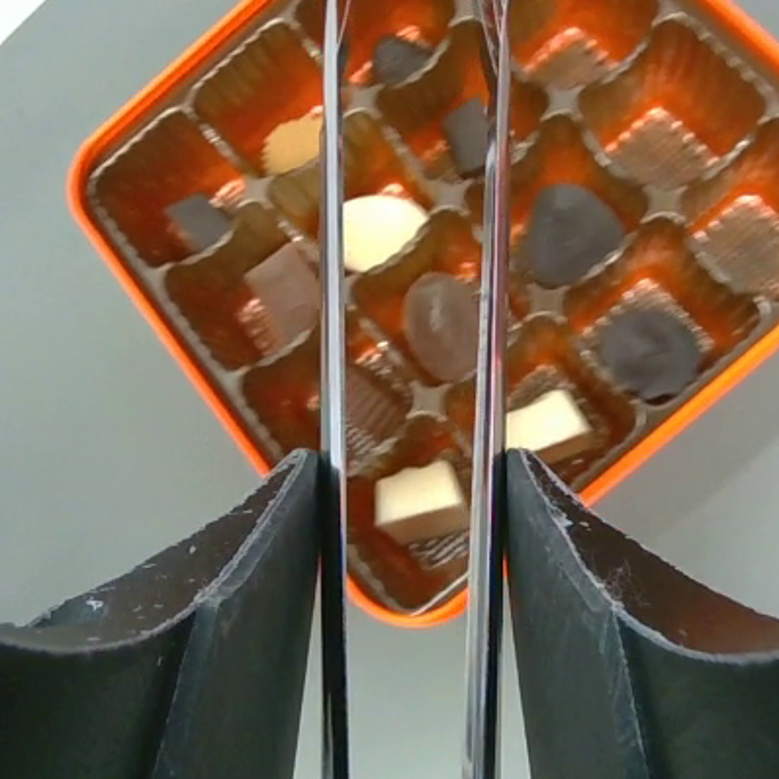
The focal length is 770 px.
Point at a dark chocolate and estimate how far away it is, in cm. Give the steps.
Location: (574, 229)
Opposite edges: (526, 263), (600, 201)
Size in pixels = √((600 − 526)² + (263 − 201)²) = 97 px
Actual size ≈ 2.9 cm
Distance = focal length × actual size ÷ size in pixels = 770 × 2.9 ÷ 97 = 23.0 cm
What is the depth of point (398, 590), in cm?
21.4
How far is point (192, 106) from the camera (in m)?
0.244
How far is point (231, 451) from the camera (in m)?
0.275
